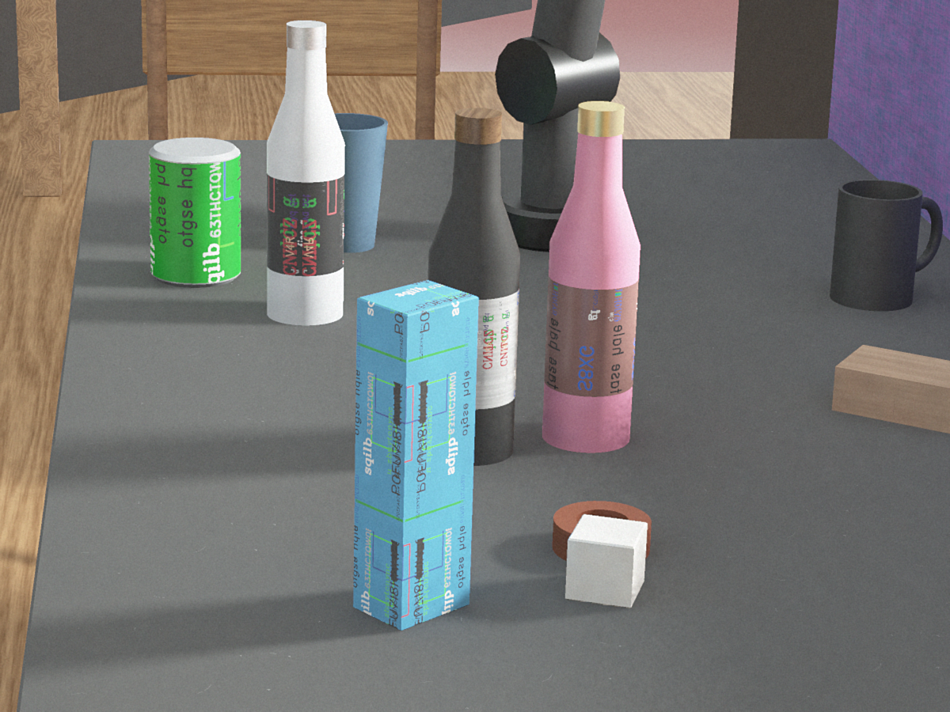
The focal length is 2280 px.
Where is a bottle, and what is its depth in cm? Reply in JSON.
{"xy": [592, 296], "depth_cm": 149.5}
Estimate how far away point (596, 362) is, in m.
1.51
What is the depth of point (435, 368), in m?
1.23
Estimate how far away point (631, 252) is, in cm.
149.7
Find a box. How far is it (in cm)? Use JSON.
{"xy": [414, 452], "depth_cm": 123.3}
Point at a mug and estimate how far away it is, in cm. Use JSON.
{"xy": [880, 244], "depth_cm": 183.3}
